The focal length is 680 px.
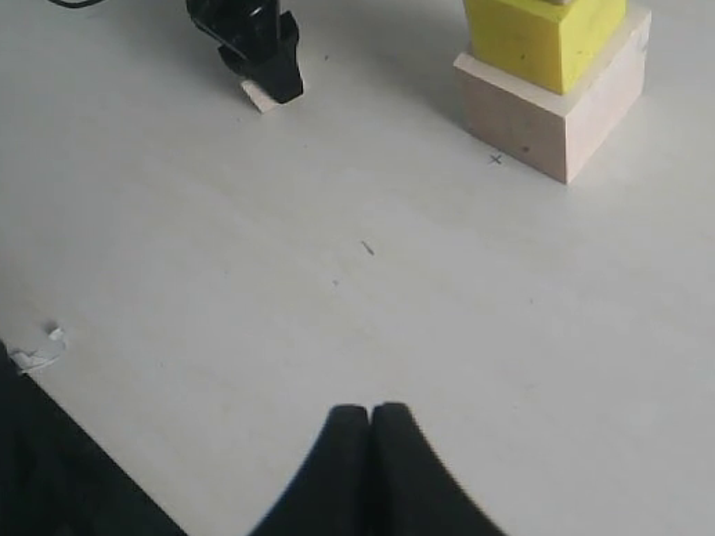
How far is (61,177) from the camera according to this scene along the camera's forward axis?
0.579 metres

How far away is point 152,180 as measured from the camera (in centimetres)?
54.9

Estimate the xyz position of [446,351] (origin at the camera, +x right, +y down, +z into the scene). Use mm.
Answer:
(56, 53, 429)

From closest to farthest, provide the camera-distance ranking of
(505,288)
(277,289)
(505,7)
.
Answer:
1. (505,7)
2. (505,288)
3. (277,289)

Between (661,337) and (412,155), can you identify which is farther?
(412,155)

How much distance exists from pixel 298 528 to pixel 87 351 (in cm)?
47.2

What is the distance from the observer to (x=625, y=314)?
0.405 m

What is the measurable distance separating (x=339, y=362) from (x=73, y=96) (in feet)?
1.183

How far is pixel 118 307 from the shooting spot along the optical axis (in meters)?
0.515

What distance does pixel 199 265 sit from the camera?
507mm

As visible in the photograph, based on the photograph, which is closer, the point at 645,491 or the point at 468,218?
the point at 645,491

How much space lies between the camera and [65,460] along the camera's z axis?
57.3 centimetres

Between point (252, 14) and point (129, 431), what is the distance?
29.5 cm

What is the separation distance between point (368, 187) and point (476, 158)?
7.8cm

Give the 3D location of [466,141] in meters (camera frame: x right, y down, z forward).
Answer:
(0.077, -0.089, 0.479)

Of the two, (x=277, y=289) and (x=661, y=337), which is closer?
(x=661, y=337)

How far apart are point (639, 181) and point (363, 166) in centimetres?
18.7

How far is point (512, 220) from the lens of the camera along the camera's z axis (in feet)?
1.468

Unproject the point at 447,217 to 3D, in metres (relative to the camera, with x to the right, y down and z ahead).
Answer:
(0.061, -0.034, 0.462)

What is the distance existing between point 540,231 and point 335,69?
21.2 centimetres

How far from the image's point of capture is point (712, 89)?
0.440 m

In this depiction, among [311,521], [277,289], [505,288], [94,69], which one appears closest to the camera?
[311,521]

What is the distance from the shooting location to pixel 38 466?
0.549 metres
